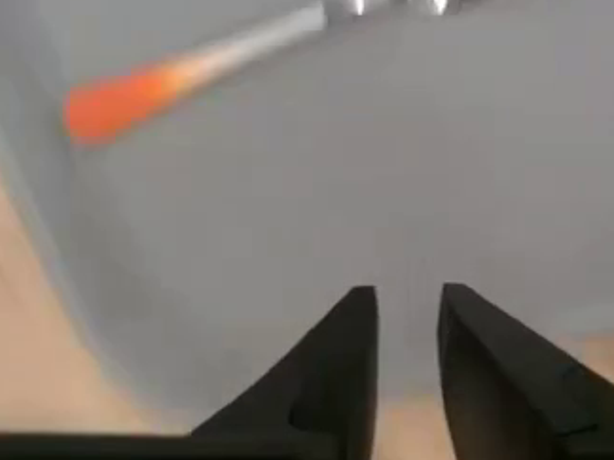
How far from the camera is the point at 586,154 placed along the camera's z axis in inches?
8.64

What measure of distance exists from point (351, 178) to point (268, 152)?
1.39 inches

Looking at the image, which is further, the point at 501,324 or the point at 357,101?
the point at 357,101

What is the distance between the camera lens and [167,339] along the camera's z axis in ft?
0.868

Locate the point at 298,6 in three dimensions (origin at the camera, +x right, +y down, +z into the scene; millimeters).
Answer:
(-3, -86, 232)

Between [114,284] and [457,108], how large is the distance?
0.520 feet

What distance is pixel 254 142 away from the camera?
24.6 centimetres

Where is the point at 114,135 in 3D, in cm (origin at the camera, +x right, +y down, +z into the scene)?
(-7.9, -4.0, 25.7)

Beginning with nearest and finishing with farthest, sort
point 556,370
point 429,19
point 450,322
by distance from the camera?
point 556,370 < point 450,322 < point 429,19

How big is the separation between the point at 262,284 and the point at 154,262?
48 millimetres

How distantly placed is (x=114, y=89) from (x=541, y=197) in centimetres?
17.5

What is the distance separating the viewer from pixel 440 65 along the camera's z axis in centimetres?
22.5

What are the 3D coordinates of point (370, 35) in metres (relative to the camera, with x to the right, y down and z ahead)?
(0.024, -0.074, 0.228)

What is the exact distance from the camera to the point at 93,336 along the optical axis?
0.257 meters

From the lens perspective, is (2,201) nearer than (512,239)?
No

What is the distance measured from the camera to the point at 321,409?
2.48 inches

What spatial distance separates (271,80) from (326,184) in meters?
0.046

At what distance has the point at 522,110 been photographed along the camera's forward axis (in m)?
0.221

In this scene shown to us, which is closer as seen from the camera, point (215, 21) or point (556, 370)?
point (556, 370)

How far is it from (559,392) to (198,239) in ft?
0.681

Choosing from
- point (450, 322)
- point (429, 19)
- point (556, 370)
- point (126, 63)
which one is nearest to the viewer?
point (556, 370)

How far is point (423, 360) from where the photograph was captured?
24.5 cm

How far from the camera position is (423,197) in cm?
23.6
